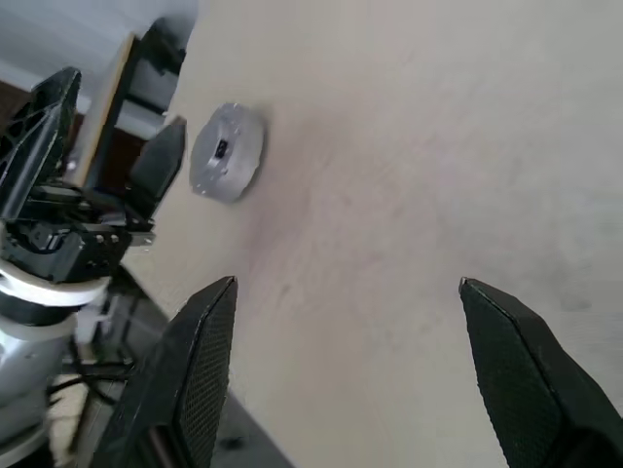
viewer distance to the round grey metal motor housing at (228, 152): 34.5 cm
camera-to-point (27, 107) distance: 18.5 cm
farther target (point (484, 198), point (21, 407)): Point (21, 407)
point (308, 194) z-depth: 29.4 cm
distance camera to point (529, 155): 17.6 cm
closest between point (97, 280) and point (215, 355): Point (215, 355)
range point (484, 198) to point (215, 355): 15.6 cm
